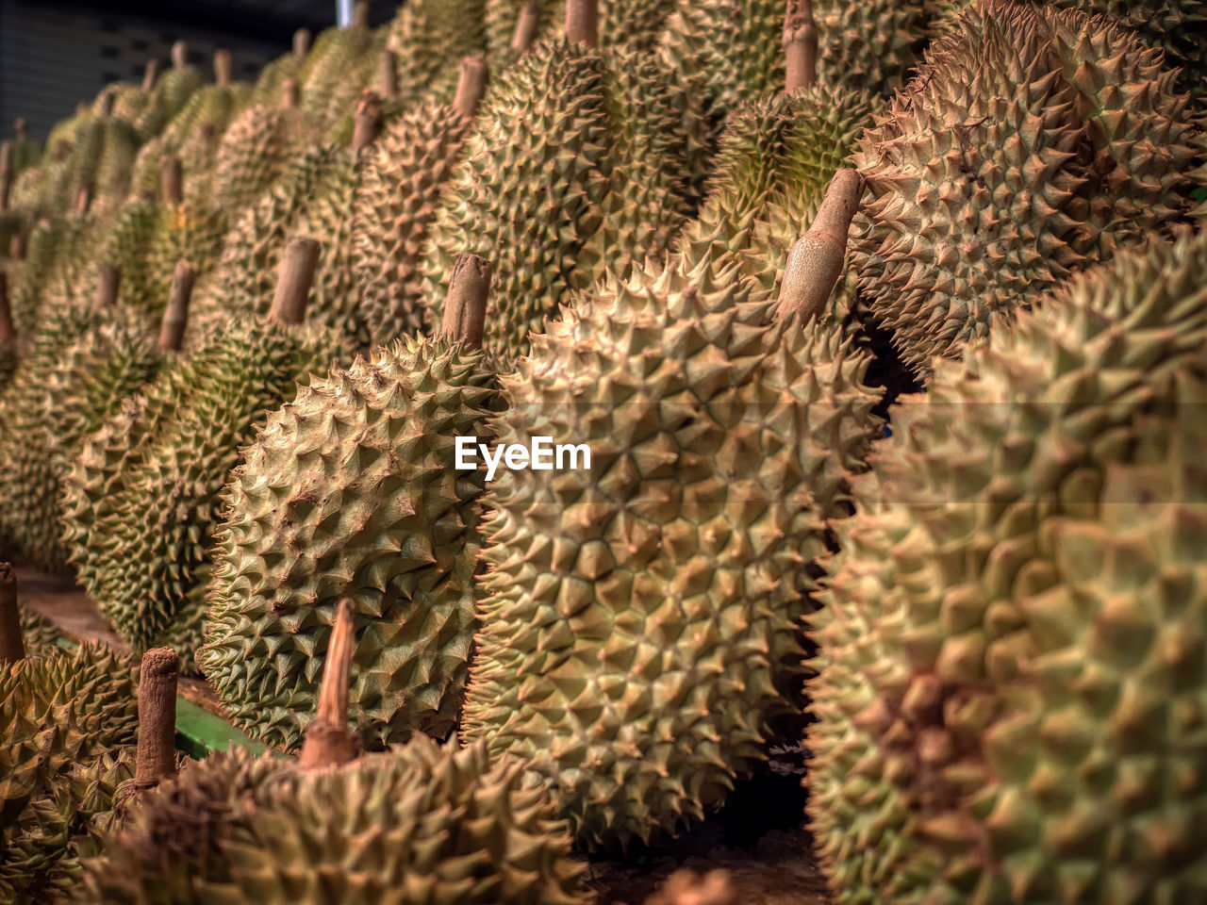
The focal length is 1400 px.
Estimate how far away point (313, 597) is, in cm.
72.0
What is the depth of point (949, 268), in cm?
68.0
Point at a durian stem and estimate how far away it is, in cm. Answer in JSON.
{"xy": [333, 699], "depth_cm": 56.7}
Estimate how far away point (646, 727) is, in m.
0.602
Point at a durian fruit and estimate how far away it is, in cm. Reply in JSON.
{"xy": [660, 542], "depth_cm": 62.1}
